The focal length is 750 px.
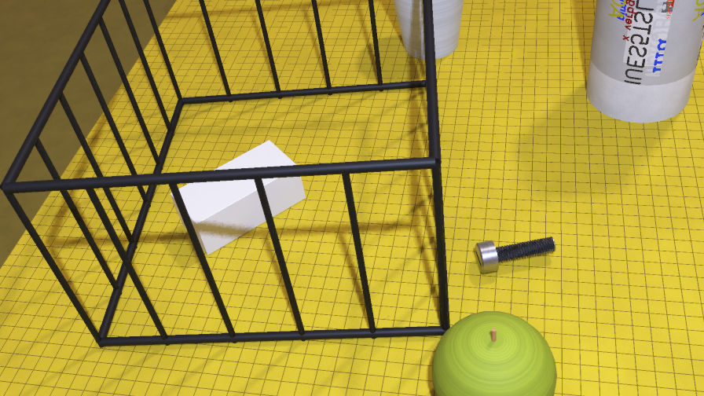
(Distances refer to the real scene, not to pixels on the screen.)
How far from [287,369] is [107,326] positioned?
5.63 inches

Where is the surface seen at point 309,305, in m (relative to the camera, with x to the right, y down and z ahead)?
(-0.031, 0.079, 0.555)

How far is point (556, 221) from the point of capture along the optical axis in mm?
584

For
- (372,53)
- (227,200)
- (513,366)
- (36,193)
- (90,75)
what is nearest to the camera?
(513,366)

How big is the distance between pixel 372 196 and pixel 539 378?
0.797 ft

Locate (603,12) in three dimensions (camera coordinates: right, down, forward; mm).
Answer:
(204, -151, 611)

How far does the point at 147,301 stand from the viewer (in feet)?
1.67

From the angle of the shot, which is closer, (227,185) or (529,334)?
(529,334)

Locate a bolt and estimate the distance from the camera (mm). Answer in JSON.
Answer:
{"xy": [508, 252], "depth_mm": 547}

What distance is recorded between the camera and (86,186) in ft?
1.42

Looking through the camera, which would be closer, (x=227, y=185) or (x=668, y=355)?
(x=668, y=355)

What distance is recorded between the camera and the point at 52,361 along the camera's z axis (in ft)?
1.79

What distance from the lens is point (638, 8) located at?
580 millimetres

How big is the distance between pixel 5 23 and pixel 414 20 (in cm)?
195.5

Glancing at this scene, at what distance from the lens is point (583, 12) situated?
2.568 feet

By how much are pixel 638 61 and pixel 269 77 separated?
354 mm

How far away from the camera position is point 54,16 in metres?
2.28

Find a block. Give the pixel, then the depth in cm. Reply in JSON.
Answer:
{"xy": [239, 199], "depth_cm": 59.1}

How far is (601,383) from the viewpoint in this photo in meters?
0.48
